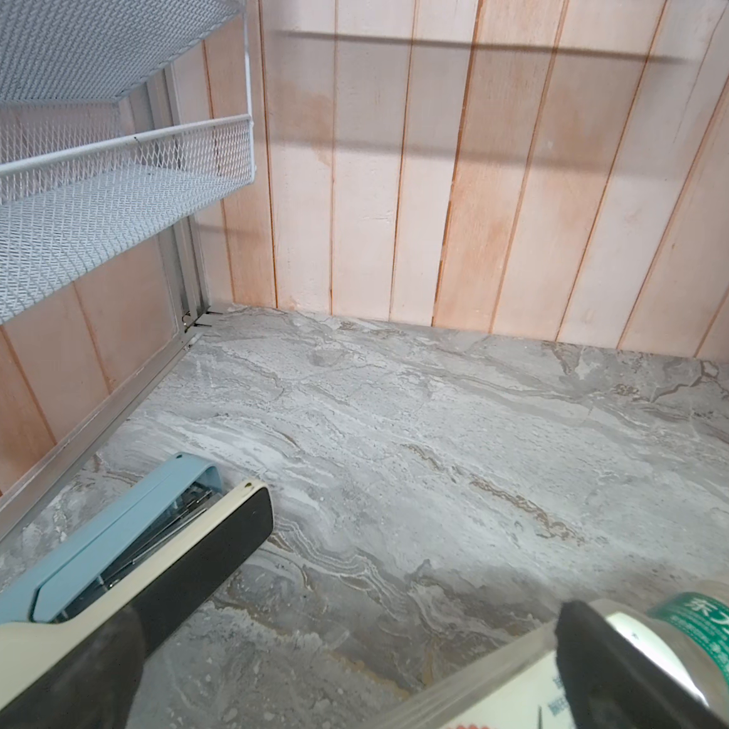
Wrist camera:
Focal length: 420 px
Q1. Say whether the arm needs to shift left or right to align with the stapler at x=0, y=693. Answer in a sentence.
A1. For alignment with the stapler at x=0, y=693, the direction of travel is left.

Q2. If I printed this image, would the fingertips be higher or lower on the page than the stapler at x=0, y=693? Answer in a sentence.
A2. The fingertips are higher in the image.

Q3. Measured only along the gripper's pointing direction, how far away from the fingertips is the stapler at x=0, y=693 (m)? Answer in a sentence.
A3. In the pointing direction, the distance still to close between the jaws and the stapler at x=0, y=693 is 0.027 m.

